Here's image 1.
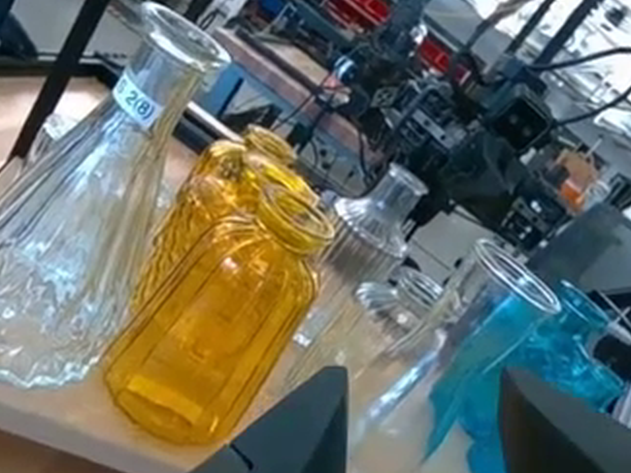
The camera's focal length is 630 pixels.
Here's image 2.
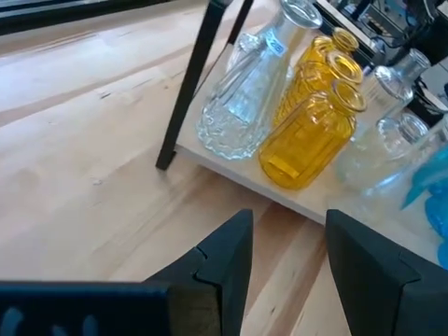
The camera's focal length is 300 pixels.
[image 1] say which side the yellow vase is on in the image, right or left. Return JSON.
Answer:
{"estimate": "left"}
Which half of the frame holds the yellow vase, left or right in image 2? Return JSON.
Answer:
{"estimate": "right"}
